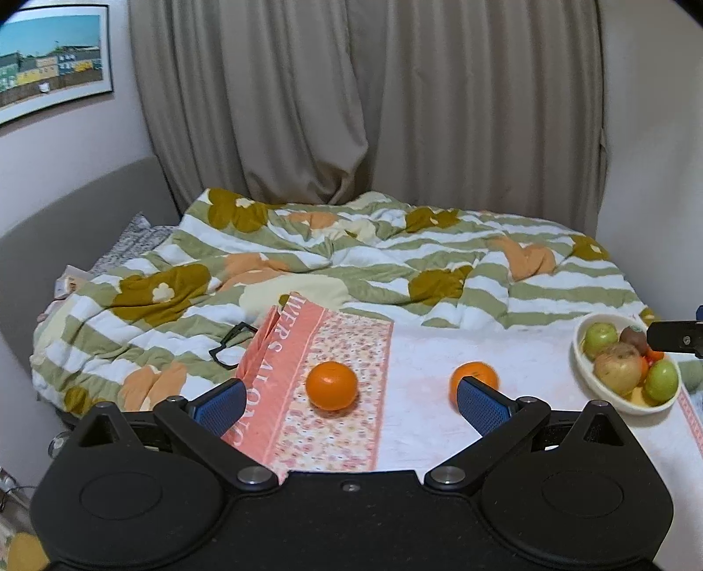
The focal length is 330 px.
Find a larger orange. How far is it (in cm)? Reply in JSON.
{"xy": [330, 383], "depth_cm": 35.0}
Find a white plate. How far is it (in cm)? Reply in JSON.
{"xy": [621, 322], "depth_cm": 39.8}
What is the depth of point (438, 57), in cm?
103.2
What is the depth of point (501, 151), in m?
1.241
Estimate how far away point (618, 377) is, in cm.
28.9
